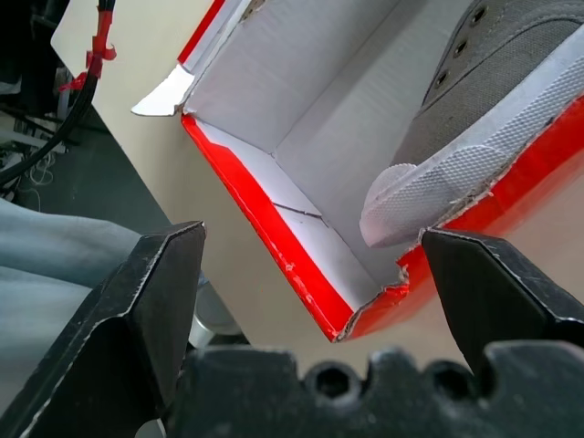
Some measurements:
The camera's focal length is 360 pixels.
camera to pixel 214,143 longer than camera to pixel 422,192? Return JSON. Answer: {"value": true}
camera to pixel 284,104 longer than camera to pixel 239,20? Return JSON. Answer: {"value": true}
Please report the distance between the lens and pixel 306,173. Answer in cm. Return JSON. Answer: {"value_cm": 24.5}
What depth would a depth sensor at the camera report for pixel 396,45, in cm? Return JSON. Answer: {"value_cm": 22.4}
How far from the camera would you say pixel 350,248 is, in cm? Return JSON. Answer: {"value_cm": 21.6}
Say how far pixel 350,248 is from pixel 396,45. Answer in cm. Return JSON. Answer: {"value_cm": 13.1}
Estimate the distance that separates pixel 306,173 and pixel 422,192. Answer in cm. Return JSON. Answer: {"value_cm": 13.5}
